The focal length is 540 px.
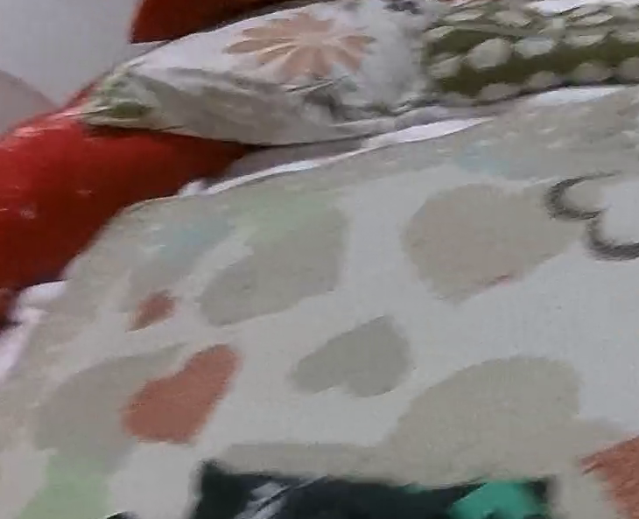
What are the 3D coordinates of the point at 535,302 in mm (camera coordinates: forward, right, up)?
(269, 114, -21)

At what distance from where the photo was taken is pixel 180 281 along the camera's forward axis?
1.515 feet

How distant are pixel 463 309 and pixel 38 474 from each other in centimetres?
31.7

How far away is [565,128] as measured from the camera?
0.436 meters

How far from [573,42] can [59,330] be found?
1.954ft

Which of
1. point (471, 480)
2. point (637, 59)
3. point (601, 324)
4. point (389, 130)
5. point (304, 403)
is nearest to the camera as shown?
point (471, 480)

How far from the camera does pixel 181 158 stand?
690mm

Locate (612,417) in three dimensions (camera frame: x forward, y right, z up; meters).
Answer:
(0.191, 0.120, -0.062)

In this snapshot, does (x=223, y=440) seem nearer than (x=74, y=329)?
Yes

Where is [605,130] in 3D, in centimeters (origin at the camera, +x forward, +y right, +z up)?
(40.1, 23.1, 12.0)

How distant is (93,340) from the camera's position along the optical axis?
0.453 metres

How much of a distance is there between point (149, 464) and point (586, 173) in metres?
0.349

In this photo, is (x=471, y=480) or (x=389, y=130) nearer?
(x=471, y=480)

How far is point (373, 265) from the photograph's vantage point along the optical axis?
1.179 feet

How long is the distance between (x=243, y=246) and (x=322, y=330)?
0.503 feet

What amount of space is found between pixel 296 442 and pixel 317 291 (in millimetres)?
129

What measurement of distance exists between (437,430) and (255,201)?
35.7 centimetres

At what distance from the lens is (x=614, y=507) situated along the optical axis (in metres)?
0.159

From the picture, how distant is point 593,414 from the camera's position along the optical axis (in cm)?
19.6

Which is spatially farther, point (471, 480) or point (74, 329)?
point (74, 329)

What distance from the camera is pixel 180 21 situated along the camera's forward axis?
68.5 cm

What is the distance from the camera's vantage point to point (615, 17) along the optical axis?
0.485m

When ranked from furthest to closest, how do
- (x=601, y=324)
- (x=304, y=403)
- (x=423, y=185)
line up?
1. (x=423, y=185)
2. (x=304, y=403)
3. (x=601, y=324)
